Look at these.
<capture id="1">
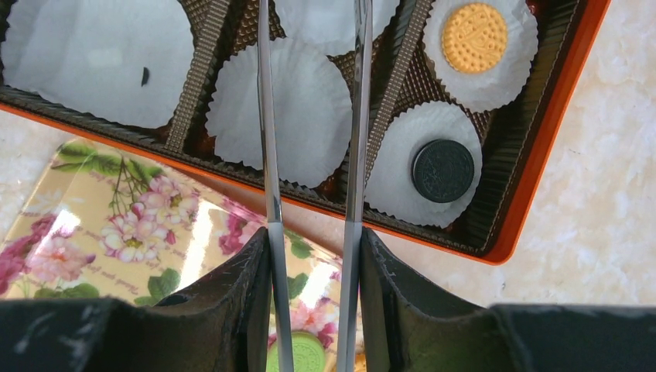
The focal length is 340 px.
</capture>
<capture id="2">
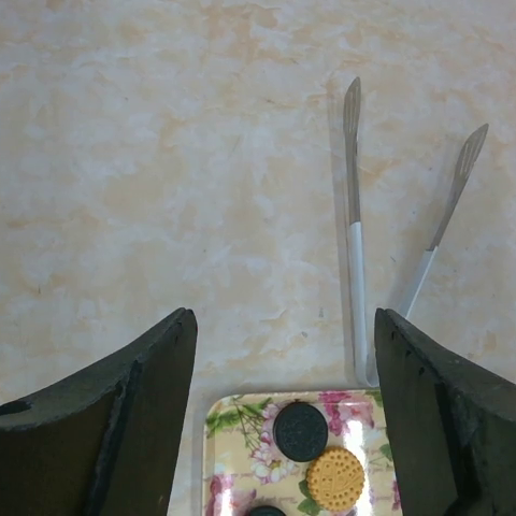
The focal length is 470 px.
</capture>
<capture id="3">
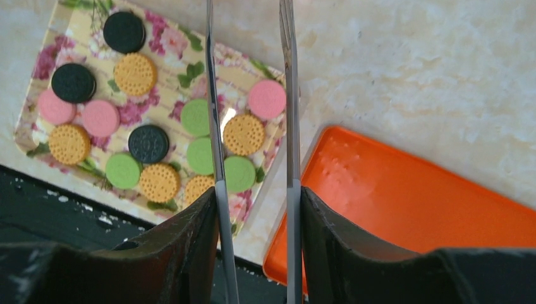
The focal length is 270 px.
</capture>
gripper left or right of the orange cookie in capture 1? left
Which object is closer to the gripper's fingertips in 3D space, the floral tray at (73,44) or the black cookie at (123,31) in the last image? the black cookie
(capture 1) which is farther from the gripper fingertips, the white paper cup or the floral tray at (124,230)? the floral tray
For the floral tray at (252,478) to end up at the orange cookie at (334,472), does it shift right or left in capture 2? right
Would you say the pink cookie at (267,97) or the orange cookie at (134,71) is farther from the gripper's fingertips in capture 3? the orange cookie
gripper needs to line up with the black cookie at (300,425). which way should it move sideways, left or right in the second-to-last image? right
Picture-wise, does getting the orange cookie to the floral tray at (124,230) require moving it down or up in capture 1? down
